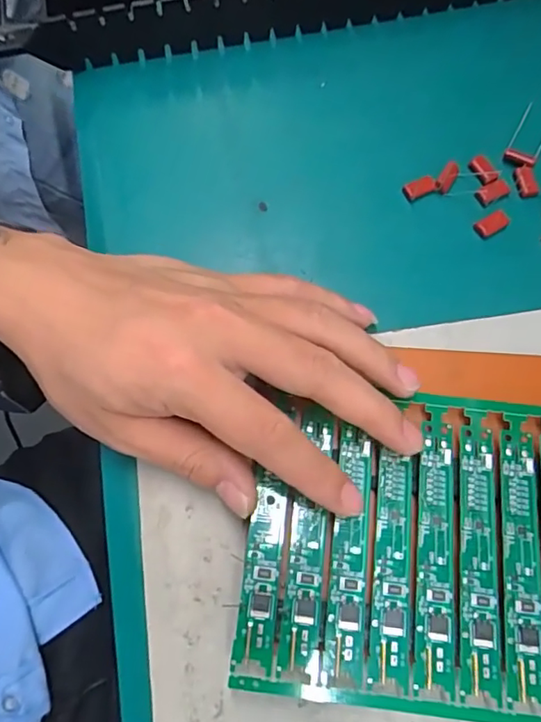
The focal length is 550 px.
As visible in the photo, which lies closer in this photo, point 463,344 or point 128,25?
point 463,344

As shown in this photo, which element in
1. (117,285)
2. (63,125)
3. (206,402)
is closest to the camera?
(206,402)

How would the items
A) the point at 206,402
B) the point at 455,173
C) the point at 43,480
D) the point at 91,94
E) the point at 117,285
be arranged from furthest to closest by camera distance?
the point at 43,480 > the point at 91,94 > the point at 455,173 > the point at 117,285 > the point at 206,402

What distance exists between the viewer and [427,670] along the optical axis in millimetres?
203

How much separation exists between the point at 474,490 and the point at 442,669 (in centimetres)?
6.8

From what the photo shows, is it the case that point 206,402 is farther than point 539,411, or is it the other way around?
point 539,411

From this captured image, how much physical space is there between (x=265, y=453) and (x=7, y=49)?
0.269 m

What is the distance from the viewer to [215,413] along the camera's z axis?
199mm

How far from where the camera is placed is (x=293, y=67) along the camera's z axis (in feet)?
1.053

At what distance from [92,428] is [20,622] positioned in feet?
0.708

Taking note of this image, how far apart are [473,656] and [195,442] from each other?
0.433 ft

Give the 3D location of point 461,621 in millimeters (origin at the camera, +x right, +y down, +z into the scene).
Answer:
(73, 99, 208)

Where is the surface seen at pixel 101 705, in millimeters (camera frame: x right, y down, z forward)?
(-122, 249, 397)

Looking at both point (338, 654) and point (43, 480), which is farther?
point (43, 480)

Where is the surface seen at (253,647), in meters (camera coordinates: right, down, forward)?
(-0.006, 0.107, 0.206)

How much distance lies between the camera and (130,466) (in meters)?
0.244

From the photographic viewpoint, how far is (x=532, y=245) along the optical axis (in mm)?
278

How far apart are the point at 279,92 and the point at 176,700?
0.306 metres

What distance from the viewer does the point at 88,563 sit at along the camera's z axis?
0.403 m

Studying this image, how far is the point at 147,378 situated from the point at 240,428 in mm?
39

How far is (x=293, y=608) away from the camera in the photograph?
211 millimetres

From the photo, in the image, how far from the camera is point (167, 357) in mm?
201

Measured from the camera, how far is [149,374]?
20.1cm
